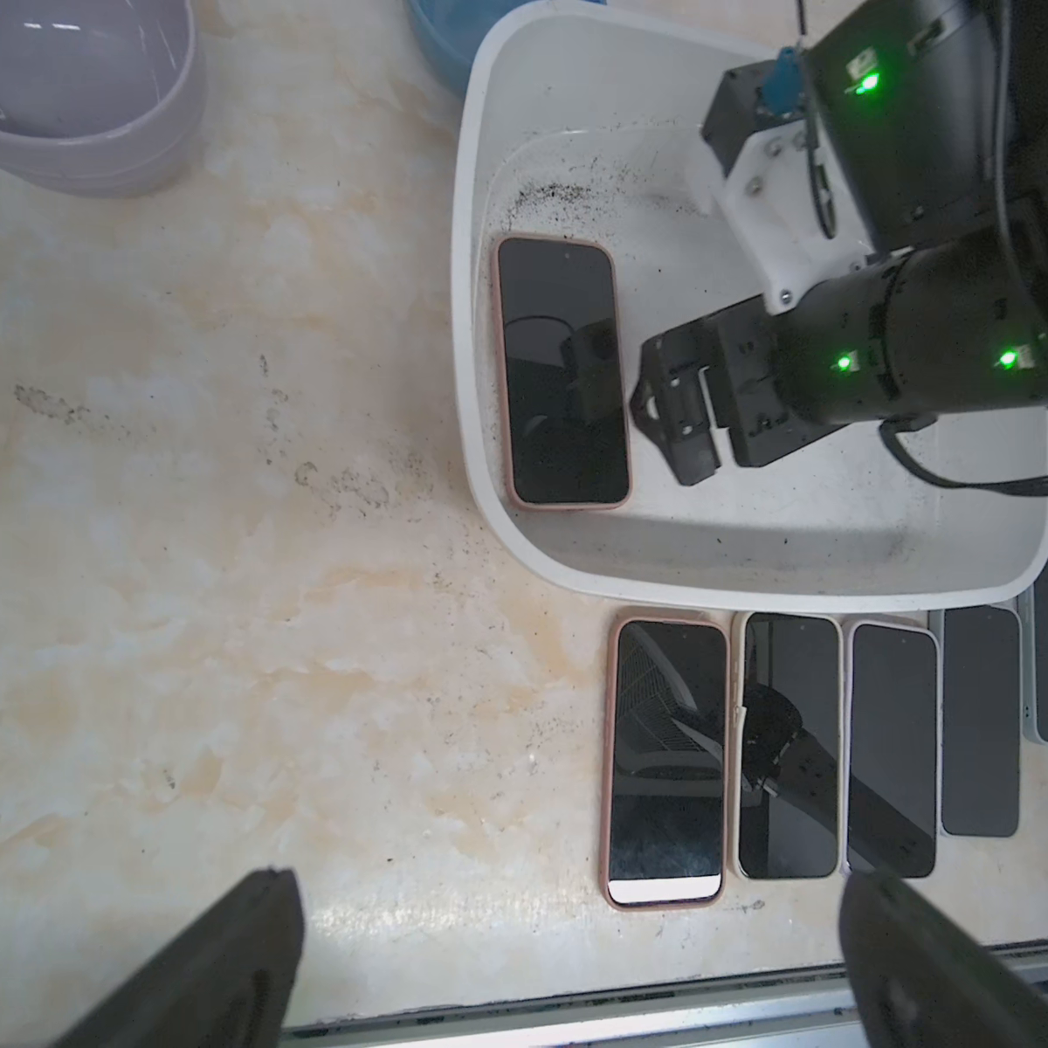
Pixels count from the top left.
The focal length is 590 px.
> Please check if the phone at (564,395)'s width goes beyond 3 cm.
Yep
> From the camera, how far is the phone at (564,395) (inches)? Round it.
Depth: 13 in.
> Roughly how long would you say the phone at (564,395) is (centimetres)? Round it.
around 15 cm
